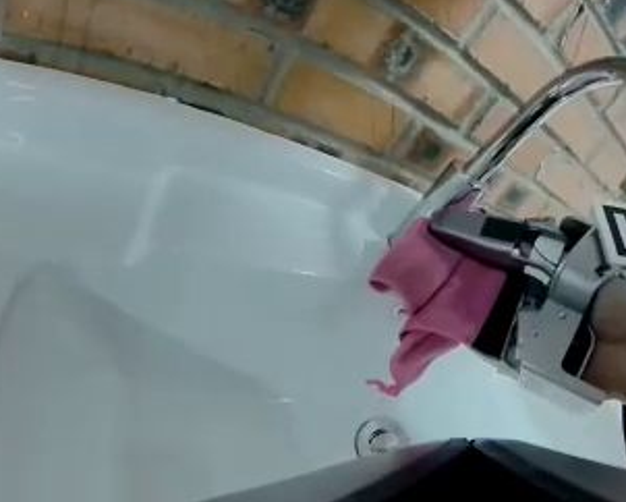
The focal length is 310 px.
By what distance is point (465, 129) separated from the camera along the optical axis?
0.933ft

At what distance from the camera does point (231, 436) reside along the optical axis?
10.68 inches

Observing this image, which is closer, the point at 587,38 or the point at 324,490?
the point at 324,490

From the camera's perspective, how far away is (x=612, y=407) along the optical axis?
0.868 ft

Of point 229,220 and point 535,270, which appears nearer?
point 535,270

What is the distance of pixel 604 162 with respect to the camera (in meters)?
0.296

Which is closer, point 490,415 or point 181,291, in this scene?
point 181,291

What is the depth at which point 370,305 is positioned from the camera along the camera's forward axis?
28.4 centimetres

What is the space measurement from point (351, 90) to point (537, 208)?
0.304m

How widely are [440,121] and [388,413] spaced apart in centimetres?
31.9

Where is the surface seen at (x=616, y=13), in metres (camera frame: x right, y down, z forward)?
(0.259, -0.254, 0.170)

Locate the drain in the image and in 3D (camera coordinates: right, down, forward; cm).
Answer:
(380,442), at (5.8, 20.6, 30.1)

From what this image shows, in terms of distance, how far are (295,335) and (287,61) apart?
22.5 cm

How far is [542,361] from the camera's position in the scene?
0.142 metres

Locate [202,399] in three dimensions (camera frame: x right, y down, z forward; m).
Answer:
(-0.104, 0.125, 0.278)

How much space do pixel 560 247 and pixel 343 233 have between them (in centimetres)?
19.1

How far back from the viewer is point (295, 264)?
26.6 cm

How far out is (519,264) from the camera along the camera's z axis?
0.184 meters
